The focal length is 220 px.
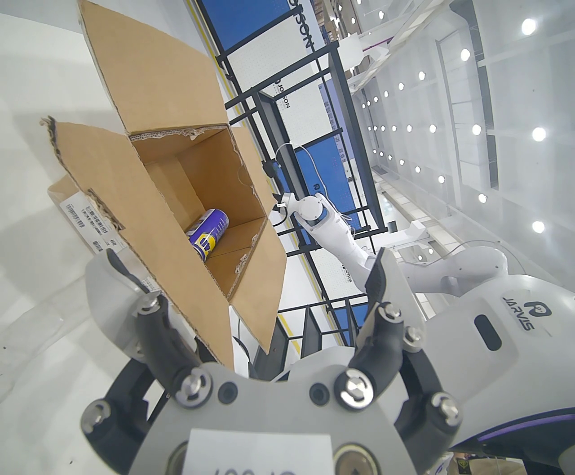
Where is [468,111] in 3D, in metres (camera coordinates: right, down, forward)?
(3.441, -2.310, 3.552)

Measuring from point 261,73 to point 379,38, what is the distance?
2.851 meters

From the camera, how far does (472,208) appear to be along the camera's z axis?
4225 millimetres

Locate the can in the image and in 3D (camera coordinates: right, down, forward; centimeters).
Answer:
(207, 230), at (-14.0, -2.3, 44.7)

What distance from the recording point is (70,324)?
0.808 ft

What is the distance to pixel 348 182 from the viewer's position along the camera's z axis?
10.500 feet

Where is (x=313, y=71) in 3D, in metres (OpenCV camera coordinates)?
(0.475, -2.093, 2.570)

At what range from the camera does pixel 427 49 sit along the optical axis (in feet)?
12.097

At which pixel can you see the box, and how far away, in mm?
(157, 76), 257 mm

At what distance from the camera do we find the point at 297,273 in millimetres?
3301

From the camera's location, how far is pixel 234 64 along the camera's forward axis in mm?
2649

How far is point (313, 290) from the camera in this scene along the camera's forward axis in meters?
3.725

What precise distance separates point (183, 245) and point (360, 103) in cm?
677.9

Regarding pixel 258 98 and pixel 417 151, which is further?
pixel 417 151

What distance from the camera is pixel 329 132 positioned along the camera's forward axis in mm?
2835

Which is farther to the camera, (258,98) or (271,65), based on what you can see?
(271,65)

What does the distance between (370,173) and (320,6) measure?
4.004 metres

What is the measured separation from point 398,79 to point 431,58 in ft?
3.248

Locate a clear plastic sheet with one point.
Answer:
(37, 330)

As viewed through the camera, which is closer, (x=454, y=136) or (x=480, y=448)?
(x=480, y=448)
